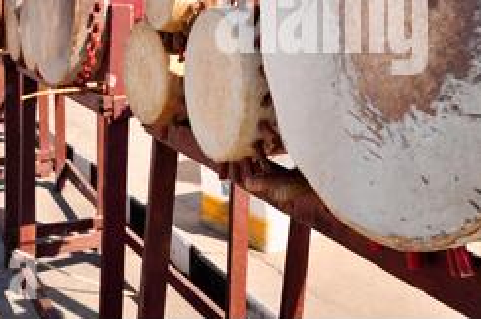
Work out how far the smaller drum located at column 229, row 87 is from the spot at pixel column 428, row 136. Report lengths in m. Roughly 0.67 meters.
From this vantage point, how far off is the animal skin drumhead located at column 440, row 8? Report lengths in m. Roughly 1.68 meters.
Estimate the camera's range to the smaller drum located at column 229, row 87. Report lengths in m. Roughly 2.23 meters.
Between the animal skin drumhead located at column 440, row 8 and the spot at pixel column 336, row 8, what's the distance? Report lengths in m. Roughly 0.30 meters.
